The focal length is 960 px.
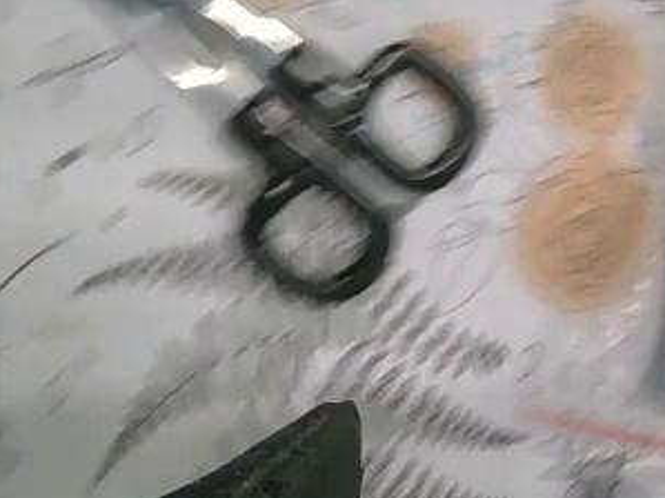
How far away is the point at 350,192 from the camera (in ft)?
0.76

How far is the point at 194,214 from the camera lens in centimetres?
22.9

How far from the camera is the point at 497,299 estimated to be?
9.47 inches

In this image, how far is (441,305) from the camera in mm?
238

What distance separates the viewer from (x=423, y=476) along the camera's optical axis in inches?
9.47

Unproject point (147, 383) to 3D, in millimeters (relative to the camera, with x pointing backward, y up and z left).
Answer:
(-230, -31, 40)

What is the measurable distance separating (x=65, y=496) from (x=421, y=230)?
0.10 m

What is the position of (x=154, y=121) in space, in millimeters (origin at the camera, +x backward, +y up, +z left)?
(-227, 28, 37)

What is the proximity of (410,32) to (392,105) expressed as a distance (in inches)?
0.71

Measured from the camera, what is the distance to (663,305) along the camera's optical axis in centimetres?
24.7

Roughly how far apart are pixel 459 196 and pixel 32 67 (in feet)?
0.32

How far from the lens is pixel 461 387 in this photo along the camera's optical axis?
0.24 metres

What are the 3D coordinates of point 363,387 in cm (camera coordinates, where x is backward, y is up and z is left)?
(-23.7, -3.4, -0.8)

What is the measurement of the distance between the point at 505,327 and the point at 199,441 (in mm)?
78

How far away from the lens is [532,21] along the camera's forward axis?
237mm

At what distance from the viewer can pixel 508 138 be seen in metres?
0.24

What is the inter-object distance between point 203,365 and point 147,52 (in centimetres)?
7.0

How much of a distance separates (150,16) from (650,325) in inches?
5.61
